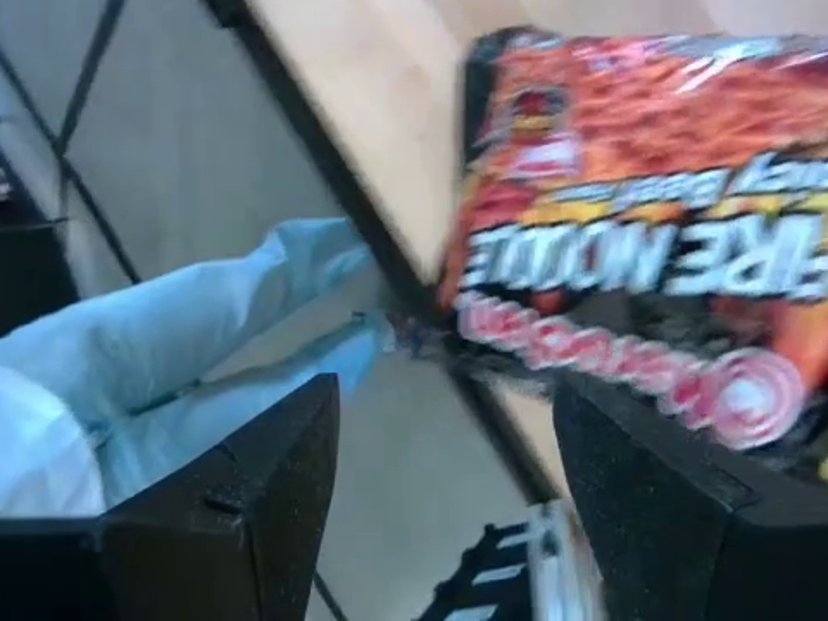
> After giving the photo a quarter turn to the right, is the gripper below or above the red Maruchan packet seen at (708, 178)?
above
> In a selfie-style mirrored version of this photo, is the red Maruchan packet seen at (708, 178) on the right side?
no
